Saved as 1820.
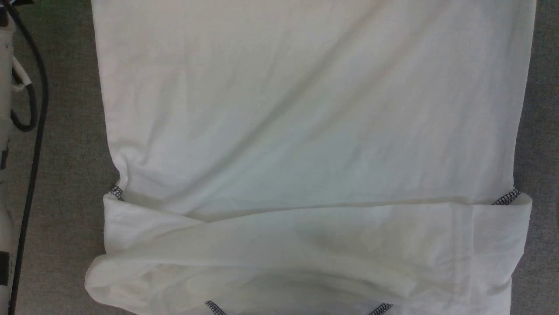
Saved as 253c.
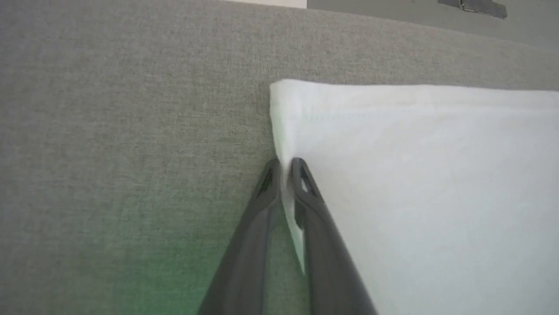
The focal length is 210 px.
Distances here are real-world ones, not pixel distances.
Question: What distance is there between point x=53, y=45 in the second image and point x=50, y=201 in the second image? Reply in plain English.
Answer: Just about 2.7 inches.

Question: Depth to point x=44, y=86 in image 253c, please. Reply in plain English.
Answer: Around 3.4 inches.

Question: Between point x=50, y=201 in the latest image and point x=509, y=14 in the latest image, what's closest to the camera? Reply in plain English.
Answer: Point x=50, y=201 in the latest image is in front.

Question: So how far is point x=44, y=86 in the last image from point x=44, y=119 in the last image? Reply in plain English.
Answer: ~0.6 inches

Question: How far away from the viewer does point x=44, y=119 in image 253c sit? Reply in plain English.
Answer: I'd estimate 3.3 inches.

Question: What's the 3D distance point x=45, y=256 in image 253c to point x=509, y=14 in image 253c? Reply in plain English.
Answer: That's roughly 37.9 inches.

